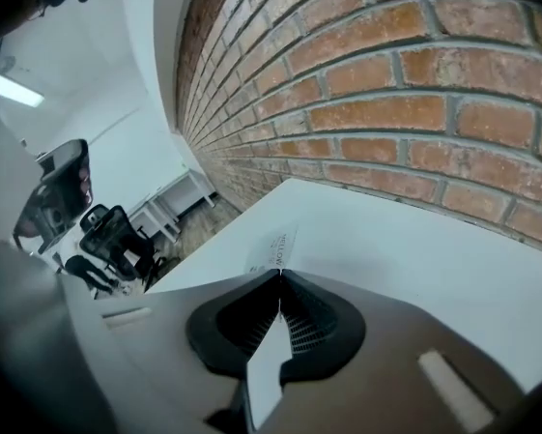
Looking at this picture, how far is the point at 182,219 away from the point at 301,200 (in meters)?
2.850

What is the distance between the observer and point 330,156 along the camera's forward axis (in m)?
0.264

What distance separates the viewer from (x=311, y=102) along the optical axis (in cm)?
21.1

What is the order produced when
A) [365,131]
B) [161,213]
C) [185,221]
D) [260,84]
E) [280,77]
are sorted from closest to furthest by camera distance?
[365,131]
[280,77]
[260,84]
[161,213]
[185,221]

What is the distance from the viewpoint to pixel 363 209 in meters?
0.230

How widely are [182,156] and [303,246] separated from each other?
2731 mm

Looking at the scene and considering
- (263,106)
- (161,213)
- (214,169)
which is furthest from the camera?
(161,213)

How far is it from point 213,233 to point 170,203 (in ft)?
4.224

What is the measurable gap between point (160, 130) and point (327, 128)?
285.1 centimetres

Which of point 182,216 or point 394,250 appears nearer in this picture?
point 394,250

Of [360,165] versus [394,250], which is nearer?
[394,250]

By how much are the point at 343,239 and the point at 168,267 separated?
217.8cm

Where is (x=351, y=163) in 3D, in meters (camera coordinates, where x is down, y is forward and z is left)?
(-0.099, 0.239, -0.151)

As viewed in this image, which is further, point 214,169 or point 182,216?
point 182,216

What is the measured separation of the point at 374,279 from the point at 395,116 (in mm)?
216

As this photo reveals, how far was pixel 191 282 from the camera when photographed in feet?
0.871

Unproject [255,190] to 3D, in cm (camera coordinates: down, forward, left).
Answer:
(-14.2, 78.6, 8.6)

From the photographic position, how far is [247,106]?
0.353m

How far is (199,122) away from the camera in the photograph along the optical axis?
2.623 feet

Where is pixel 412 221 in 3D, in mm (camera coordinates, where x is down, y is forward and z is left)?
(13, 168, -216)

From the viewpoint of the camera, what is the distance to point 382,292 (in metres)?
0.135

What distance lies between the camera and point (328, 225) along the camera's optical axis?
24.0 cm

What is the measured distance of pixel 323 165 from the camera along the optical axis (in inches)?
11.78
